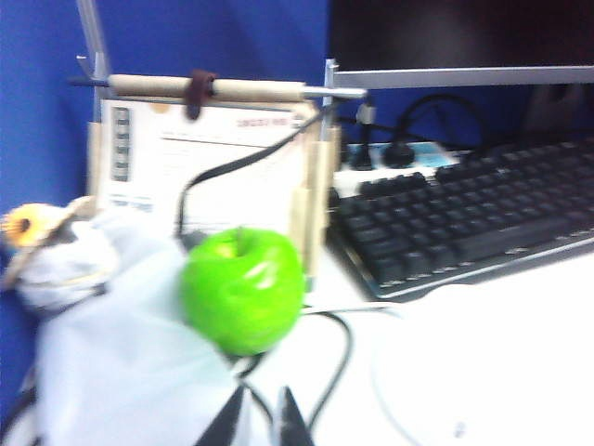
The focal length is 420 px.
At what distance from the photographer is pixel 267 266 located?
0.817ft

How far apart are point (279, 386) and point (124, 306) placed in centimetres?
10.7

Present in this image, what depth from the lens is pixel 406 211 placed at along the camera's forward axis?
37.2 centimetres

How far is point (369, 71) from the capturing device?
0.37 metres

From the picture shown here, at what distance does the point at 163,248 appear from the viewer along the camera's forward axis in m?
0.30

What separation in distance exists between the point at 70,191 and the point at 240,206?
16.0cm

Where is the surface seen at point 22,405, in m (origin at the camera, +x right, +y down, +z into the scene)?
(-0.164, 0.105, 0.244)

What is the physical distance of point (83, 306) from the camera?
0.26 meters

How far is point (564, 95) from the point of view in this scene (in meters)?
0.50

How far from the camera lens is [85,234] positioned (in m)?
0.26

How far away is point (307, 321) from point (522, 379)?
0.14 metres

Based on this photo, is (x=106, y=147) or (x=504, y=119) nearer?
(x=106, y=147)

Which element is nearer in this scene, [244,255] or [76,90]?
[244,255]

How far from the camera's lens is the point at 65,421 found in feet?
0.63

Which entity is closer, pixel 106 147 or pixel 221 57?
pixel 106 147

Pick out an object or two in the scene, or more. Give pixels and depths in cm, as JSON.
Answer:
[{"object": "green apple", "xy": [243, 289], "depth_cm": 24.0}]

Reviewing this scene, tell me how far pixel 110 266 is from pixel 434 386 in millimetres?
219

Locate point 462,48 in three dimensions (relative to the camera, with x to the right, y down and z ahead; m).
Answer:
(0.140, -0.156, 0.376)
